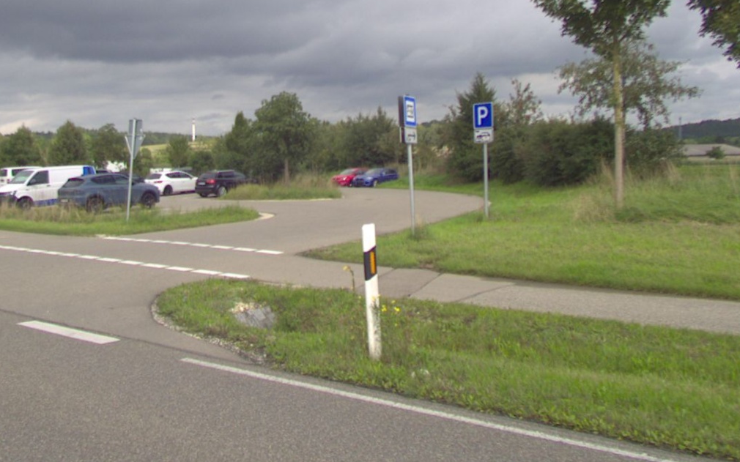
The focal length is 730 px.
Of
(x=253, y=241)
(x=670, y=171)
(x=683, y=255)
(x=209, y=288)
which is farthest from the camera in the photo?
(x=670, y=171)

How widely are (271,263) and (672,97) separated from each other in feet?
55.0

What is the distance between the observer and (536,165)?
30.1 meters

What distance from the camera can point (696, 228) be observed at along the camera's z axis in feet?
46.9

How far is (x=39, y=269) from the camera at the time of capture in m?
12.6

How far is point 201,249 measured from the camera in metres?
15.9

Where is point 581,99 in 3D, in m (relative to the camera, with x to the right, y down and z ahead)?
(7.43, -4.62, 27.69)

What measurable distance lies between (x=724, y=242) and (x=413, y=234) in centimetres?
673

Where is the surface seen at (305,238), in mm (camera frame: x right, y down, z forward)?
(-1576, 181, 17722)

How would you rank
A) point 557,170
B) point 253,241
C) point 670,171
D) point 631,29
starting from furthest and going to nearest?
1. point 557,170
2. point 670,171
3. point 253,241
4. point 631,29

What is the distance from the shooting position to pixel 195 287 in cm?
1010

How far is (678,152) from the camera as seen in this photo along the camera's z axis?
80.6 ft

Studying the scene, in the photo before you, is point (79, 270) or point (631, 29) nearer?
point (79, 270)

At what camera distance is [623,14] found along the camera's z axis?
14.5 m

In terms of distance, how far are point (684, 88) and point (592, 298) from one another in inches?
654

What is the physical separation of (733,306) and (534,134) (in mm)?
23143

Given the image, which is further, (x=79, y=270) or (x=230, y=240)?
(x=230, y=240)

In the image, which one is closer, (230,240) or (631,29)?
(631,29)

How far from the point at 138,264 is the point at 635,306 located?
8362 millimetres

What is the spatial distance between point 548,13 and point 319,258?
6581mm

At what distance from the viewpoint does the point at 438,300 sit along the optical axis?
9930 millimetres

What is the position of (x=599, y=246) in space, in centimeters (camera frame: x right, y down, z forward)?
(376, 22, 1317)

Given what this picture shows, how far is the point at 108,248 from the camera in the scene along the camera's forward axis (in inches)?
647
